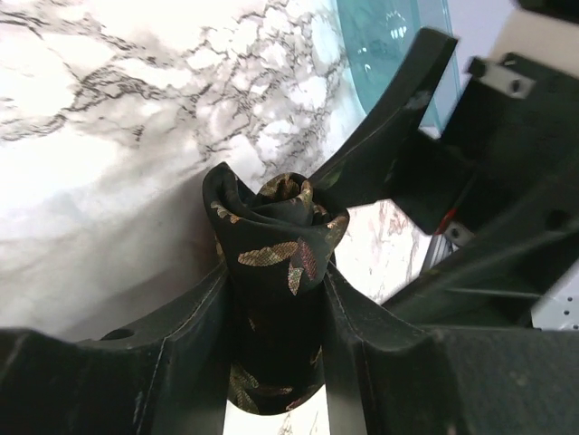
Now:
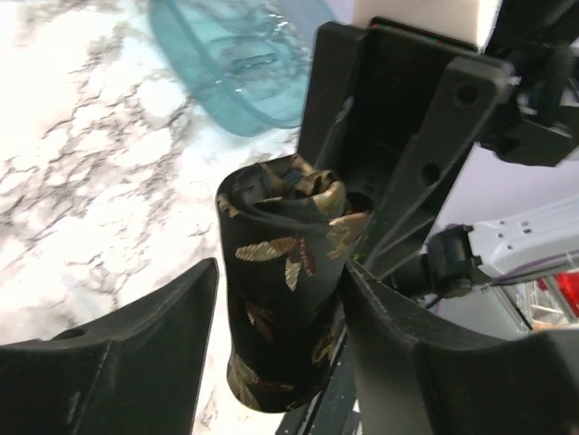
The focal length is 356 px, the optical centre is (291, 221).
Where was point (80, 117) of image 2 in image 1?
[269, 19]
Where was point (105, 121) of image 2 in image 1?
[286, 38]
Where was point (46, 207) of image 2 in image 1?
[227, 113]
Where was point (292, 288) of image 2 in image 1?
moved
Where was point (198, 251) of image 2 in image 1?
hidden
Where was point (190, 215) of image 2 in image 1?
hidden
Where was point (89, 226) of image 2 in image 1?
[258, 158]
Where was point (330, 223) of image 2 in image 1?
moved
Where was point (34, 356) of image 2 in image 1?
on the gripper
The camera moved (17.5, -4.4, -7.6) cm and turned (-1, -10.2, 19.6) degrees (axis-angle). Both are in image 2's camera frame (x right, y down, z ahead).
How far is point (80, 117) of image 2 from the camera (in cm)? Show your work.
In image 1: (269, 19)
Lens distortion: small
Corrected for the turn = (269, 19) rotated by (1, 10.2, -19.6) degrees = (264, 22)
Parallax in x = 264 − 80 = 184 px
Pixels from centre = 264 − 291 = -27 px
Depth = (focal length × move right − pixels from centre × move ahead) / parallax = (356 × 17.5 − (-27) × (-7.6)) / 184 = (6230 − 205.2) / 184 = 6024.8 / 184 = 32.7 cm
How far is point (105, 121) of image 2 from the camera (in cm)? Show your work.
In image 1: (286, 38)
Lens distortion: small
Corrected for the turn = (286, 38) rotated by (1, 10.2, -19.6) degrees = (286, 32)
Parallax in x = 286 − 105 = 181 px
Pixels from centre = 286 − 291 = -5 px
Depth = (focal length × move right − pixels from centre × move ahead) / parallax = (356 × 17.5 − (-5) × (-7.6)) / 181 = (6230 − 38) / 181 = 6192 / 181 = 34.2 cm
